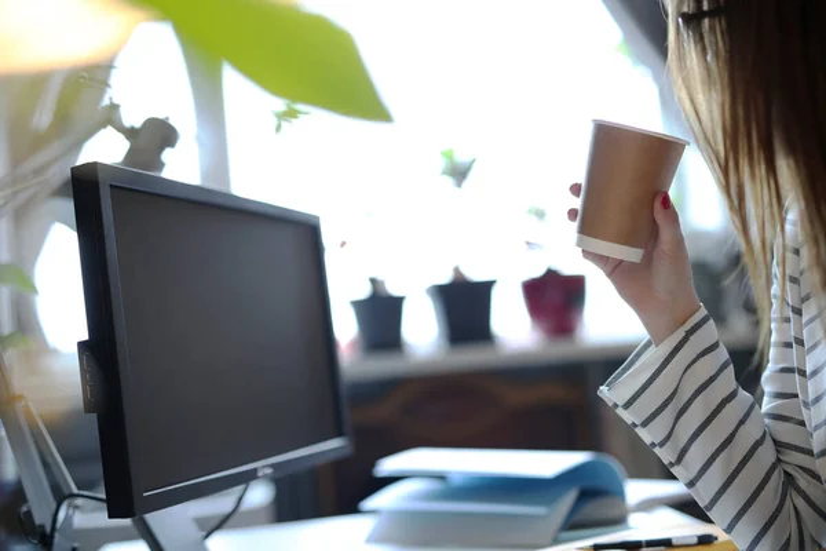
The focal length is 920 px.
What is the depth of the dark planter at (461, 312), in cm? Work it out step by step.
Endpoints: (427, 291), (492, 291)
Physical span ~ 14.3 cm
Apparent span = 492 - 427 = 65 px
Depth = focal length * physical span / apparent span = 920 * 14.3 / 65 = 202.4 cm
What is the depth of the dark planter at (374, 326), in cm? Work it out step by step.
Endpoints: (377, 294), (377, 351)
Physical span ~ 12.6 cm
Apparent span = 351 - 294 = 57 px
Depth = focal length * physical span / apparent span = 920 * 12.6 / 57 = 203.4 cm
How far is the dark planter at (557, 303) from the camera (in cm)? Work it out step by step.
Endpoints: (552, 269), (552, 337)
Physical span ~ 15.3 cm
Apparent span = 337 - 269 = 68 px
Depth = focal length * physical span / apparent span = 920 * 15.3 / 68 = 207.0 cm
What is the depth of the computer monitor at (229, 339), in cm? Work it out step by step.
Endpoints: (129, 169), (129, 518)
Physical span ~ 31.7 cm
Apparent span = 518 - 169 = 349 px
Depth = focal length * physical span / apparent span = 920 * 31.7 / 349 = 83.6 cm
